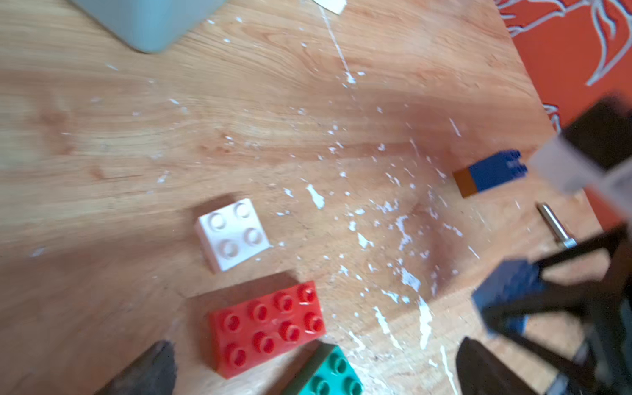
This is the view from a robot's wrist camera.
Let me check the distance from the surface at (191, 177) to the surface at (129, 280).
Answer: I'd say 65 mm.
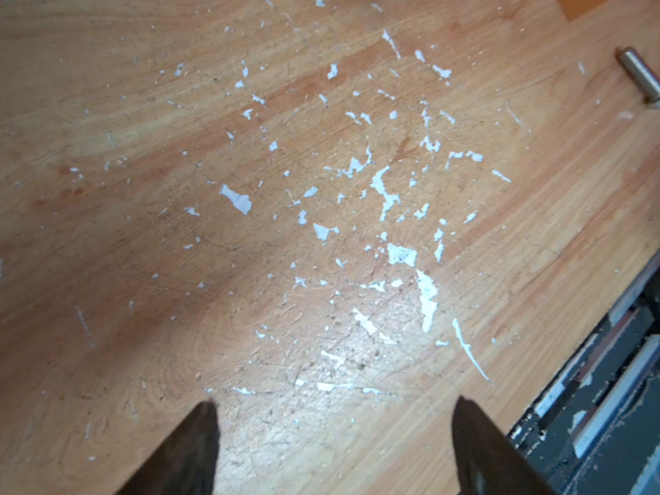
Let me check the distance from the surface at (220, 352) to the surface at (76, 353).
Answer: I'd say 66 mm.
